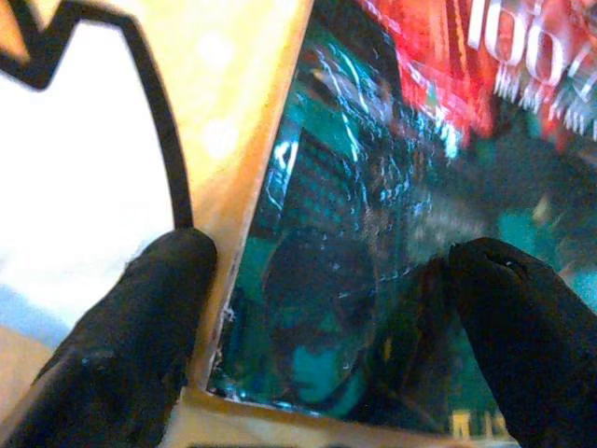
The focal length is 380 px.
**Which is nearer to the camera, would you say: the point at (442, 22) or the point at (113, 67)? Reply in plain English.**
Of the two, the point at (442, 22) and the point at (113, 67), the one nearest the camera is the point at (113, 67).

**Range to the point at (256, 139)? Reply in plain English.**
As far as I can tell, the point at (256, 139) is 10 cm from the camera.

**Estimate the true distance between the point at (256, 139) and the point at (113, 67). Reply in plain English.**
From the point at (256, 139) to the point at (113, 67) it is 4 cm.

**Tell me the distance from the viewpoint to the point at (435, 156). Reply in plain English.**
As far as I can tell, the point at (435, 156) is 11 cm from the camera.

**What's the distance from my viewpoint to the point at (431, 264)? Reply in plain English.**
The distance from the camera to the point at (431, 264) is 11 cm.

**How far off is the point at (442, 22) from the point at (431, 264)? Reply in plain English.**
Measured point to point, the point at (431, 264) and the point at (442, 22) are 7 cm apart.

**Quick one: depth of the point at (143, 71)? Reply in plain English.**
Measured from the camera, the point at (143, 71) is 10 cm away.

**how far is it the point at (435, 156) to the point at (143, 71)
Reply in plain English.**
A string stretched from the point at (435, 156) to the point at (143, 71) would measure 8 cm.

